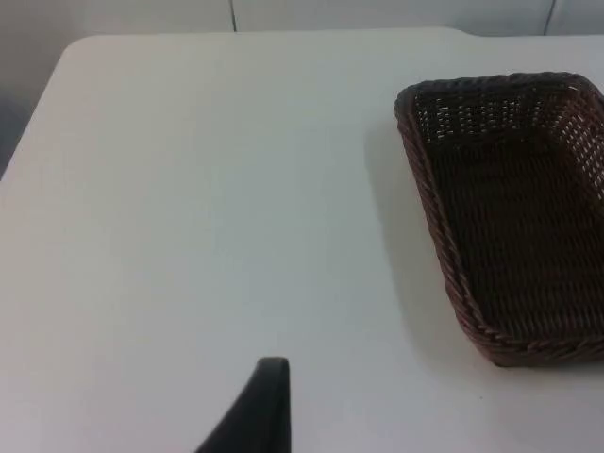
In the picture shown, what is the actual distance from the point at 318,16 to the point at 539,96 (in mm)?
302

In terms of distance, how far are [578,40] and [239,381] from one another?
1.953 feet

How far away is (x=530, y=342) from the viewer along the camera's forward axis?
1.236 ft

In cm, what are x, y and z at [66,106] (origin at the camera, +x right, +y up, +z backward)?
(-26.7, 14.6, -65.2)

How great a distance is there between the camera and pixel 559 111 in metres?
0.568

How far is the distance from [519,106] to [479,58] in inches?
6.03

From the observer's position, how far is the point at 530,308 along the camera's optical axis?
46.2cm

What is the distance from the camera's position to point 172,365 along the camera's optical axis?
0.438 metres

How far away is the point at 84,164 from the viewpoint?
23.12 inches

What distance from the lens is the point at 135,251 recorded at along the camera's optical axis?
1.678ft

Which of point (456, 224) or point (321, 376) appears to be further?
point (456, 224)

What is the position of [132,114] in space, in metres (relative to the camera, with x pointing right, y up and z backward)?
(-0.190, 0.134, -0.639)

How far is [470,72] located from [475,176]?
0.181 metres

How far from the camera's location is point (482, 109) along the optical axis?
567 mm

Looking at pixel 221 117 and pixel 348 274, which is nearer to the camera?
pixel 348 274

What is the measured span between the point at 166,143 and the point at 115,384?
0.888ft

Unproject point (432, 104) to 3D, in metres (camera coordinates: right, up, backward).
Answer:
(0.121, 0.126, -0.554)

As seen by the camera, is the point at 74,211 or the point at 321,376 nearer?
the point at 321,376

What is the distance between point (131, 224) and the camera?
53.3cm

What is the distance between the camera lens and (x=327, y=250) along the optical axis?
0.508m

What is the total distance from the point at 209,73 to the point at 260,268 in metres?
0.302

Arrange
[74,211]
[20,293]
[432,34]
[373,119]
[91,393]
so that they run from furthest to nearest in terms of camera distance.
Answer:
[432,34] > [373,119] > [74,211] > [20,293] > [91,393]

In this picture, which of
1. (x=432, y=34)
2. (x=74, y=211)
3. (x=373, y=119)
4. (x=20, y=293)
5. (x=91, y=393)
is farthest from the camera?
(x=432, y=34)
